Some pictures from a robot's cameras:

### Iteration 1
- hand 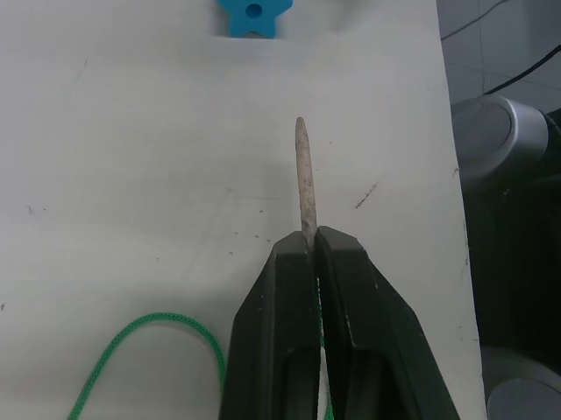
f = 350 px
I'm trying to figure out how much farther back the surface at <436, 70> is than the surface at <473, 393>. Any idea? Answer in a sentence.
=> From the viewpoint, the surface at <436, 70> is farther than the surface at <473, 393> by approximately 0.050 m.

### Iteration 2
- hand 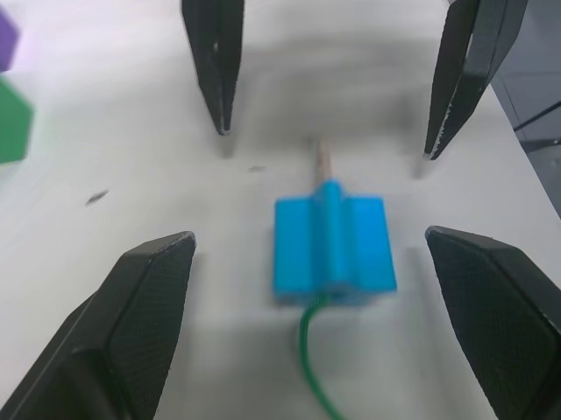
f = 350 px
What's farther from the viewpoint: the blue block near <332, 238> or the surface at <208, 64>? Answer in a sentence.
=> Checking the blue block near <332, 238> against the surface at <208, 64>, the farther from the camera turns out to be the surface at <208, 64>.

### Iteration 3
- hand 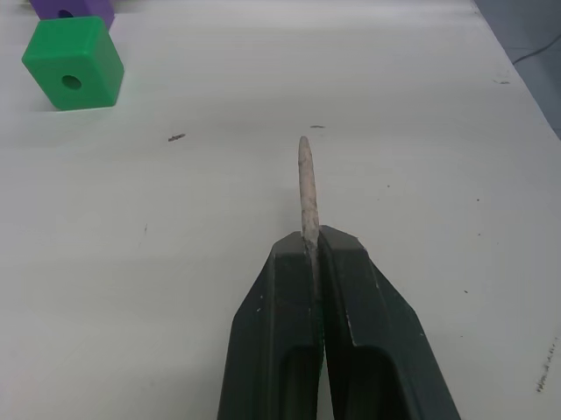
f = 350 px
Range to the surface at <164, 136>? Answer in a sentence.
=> Looking through the camera, the surface at <164, 136> is about 0.152 m away.
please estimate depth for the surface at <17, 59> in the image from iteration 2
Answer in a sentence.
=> Judging by eye, the surface at <17, 59> in the image from iteration 2 is 0.175 m from the camera.
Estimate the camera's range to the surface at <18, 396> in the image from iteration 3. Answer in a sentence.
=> The z-distance from the camera to the surface at <18, 396> in the image from iteration 3 is 0.096 m.
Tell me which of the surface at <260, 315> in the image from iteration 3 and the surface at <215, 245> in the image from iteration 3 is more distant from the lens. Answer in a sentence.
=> Seen from the camera, of the surface at <260, 315> in the image from iteration 3 and the surface at <215, 245> in the image from iteration 3 the further one is the surface at <215, 245> in the image from iteration 3.
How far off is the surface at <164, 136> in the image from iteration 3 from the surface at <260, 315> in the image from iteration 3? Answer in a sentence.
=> Taking depth into account, the surface at <260, 315> in the image from iteration 3 and the surface at <164, 136> in the image from iteration 3 are 0.112 m apart.
